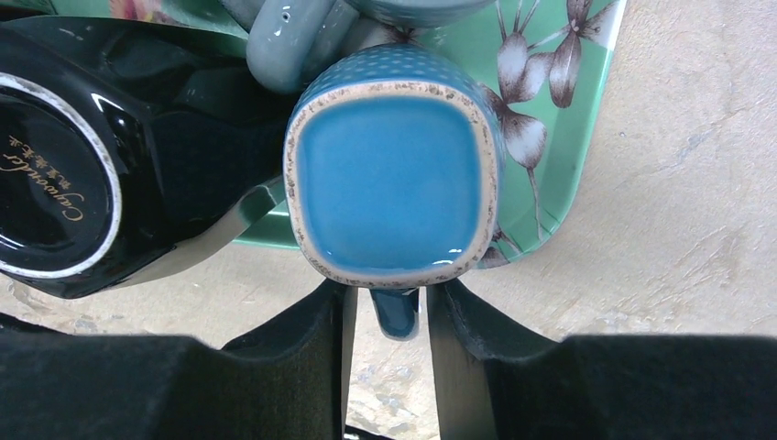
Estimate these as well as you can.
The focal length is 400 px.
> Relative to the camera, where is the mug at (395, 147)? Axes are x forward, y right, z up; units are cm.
(8.9, 0.0, 1.8)
